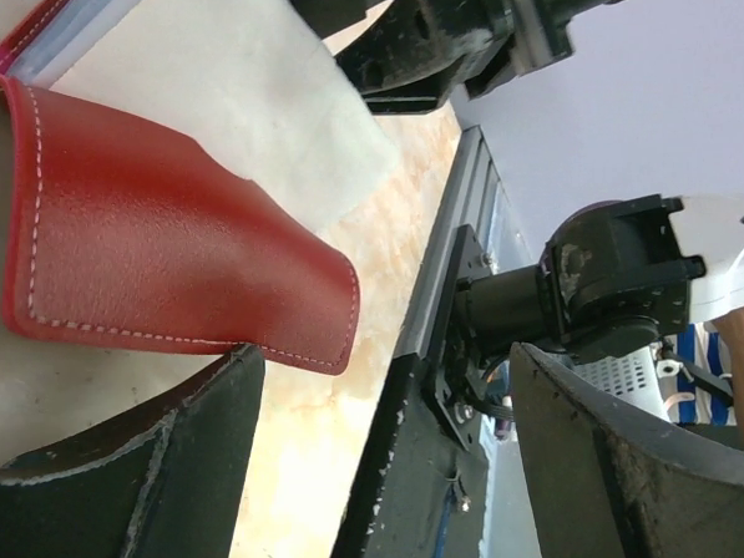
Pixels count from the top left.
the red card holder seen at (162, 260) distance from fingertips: 0.06 m
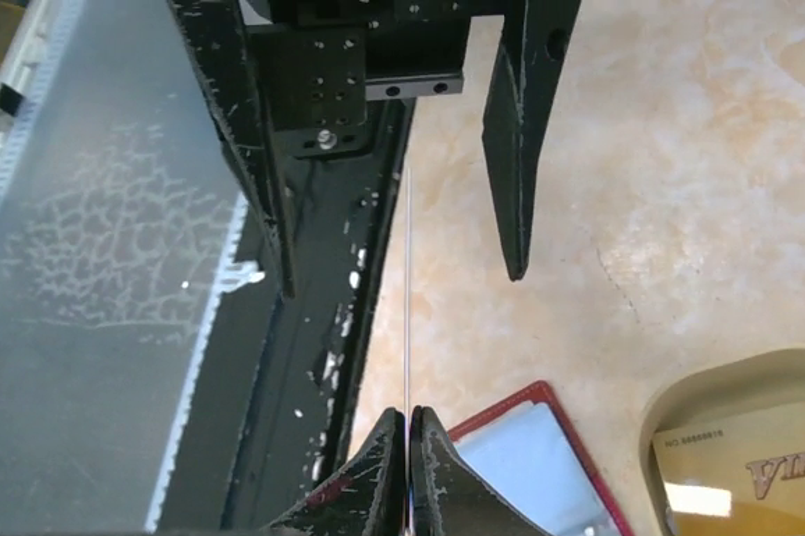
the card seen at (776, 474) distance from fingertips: 0.19 m
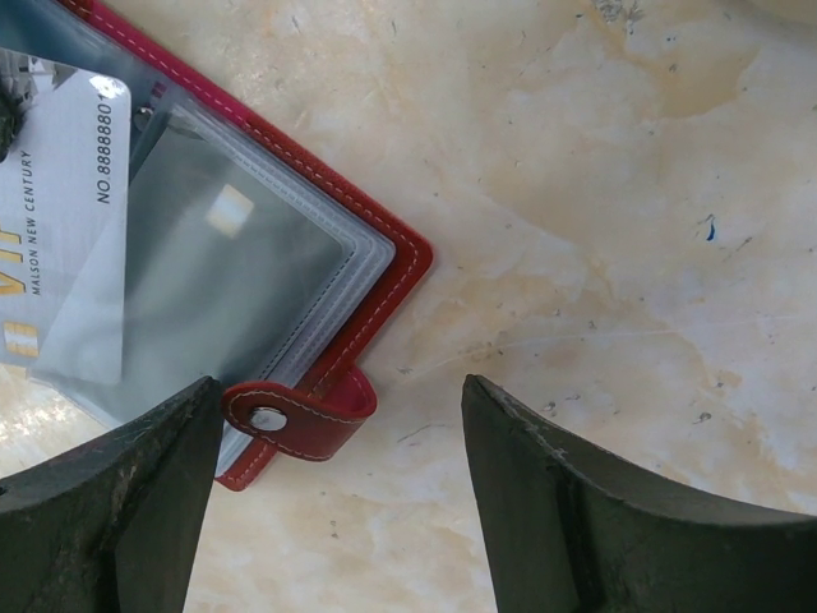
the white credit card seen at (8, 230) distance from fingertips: 0.09 m
